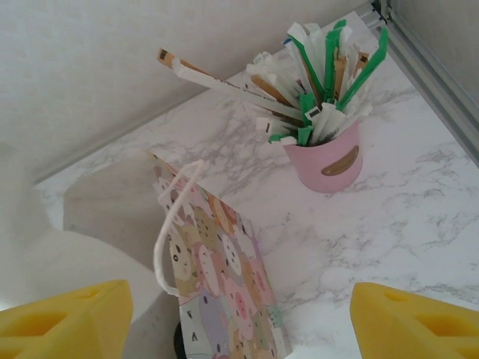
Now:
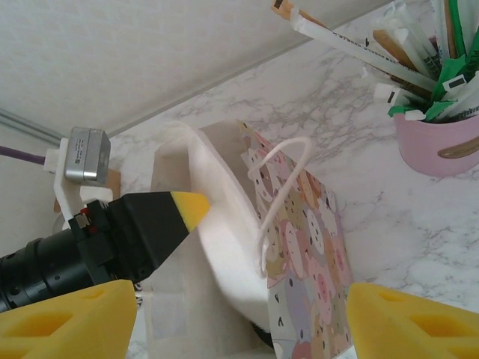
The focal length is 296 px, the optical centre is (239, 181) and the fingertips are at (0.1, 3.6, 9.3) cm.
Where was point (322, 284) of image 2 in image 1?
[241, 302]
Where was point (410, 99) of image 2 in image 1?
[289, 129]
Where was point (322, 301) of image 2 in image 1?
[241, 318]
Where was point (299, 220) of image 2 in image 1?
[214, 243]
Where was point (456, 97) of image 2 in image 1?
[317, 124]
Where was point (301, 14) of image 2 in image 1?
[183, 63]
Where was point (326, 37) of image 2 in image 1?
[208, 81]
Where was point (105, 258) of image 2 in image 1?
out of view
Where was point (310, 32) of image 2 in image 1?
[193, 78]
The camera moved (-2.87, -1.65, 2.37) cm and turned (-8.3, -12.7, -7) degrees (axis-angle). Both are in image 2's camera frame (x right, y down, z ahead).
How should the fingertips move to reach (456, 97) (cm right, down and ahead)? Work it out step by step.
In image 1: (317, 124)
Lens distortion: small
Corrected for the turn = (317, 124) rotated by (8.3, 12.7, 7) degrees = (408, 86)
Parallax in x = 408 - 456 = -48 px
Pixels from centre = 408 - 239 = 169 px
Depth = (focal length * move right - pixels from centre * move ahead) / parallax = (296 * (-2.87) - 169 * 2.37) / (-48) = (-849.52 - 400.53) / (-48) = -1250.05 / (-48) = 26.0 cm
Right of the camera ~ 19.3 cm
Down from the camera ~ -7.5 cm
Offset = (right, down, depth) - fingertips = (19.3, -7.5, 26.0) - (0.1, 3.6, 9.3) = (19.2, -11.1, 16.7) cm
Between the fingers? no
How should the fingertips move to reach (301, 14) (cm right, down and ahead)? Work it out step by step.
In image 1: (183, 63)
Lens distortion: small
Corrected for the turn = (183, 63) rotated by (8.3, 12.7, 7) degrees = (266, 9)
Parallax in x = 266 - 301 = -35 px
Pixels from centre = 266 - 239 = 27 px
Depth = (focal length * move right - pixels from centre * move ahead) / parallax = (296 * (-2.87) - 27 * 2.37) / (-35) = (-849.52 - 63.99) / (-35) = -913.51 / (-35) = 26.1 cm
Right of the camera ~ 5.6 cm
Down from the camera ~ -15.0 cm
Offset = (right, down, depth) - fingertips = (5.6, -15.0, 26.1) - (0.1, 3.6, 9.3) = (5.5, -18.6, 16.8) cm
Between the fingers? no
